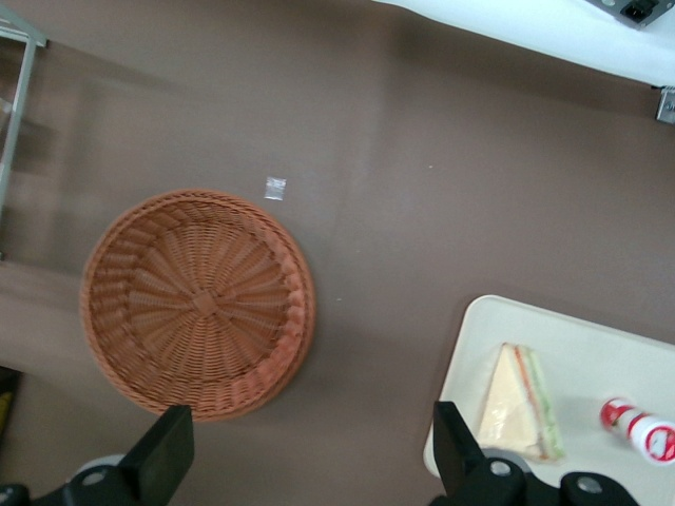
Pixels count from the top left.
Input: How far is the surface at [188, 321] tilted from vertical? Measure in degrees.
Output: 86 deg.
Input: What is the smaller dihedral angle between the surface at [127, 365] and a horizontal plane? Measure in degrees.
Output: 59 deg.
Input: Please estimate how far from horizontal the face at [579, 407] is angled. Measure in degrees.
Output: 0 deg.
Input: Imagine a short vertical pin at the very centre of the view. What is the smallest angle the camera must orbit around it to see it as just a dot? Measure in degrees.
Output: 1 deg.
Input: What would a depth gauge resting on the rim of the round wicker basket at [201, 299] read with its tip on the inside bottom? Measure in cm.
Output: 4.5 cm.
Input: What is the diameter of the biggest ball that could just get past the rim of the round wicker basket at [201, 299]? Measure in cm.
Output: 27.6 cm.
